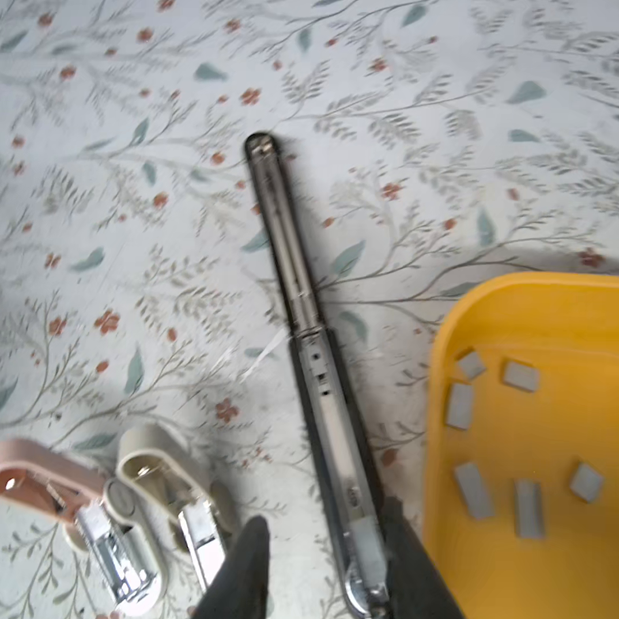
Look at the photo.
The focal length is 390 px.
- With the camera turned upside down around its lens axis, which side of the long black stapler at (314, 363) would the staples at (528, 508) be on, right or left?
- left
- If this camera image were flipped horizontally once, which side of the long black stapler at (314, 363) would the pink stapler at (34, 483) be on: left or right?
- right
- Which way, left or right, should the staples at (528, 508) be pushed, as seen from the camera, to bring it to the middle of the picture?
- left
- To keep the part of the yellow bowl at (573, 283) in view, which half of the photo should you cover, the right or left?
- left
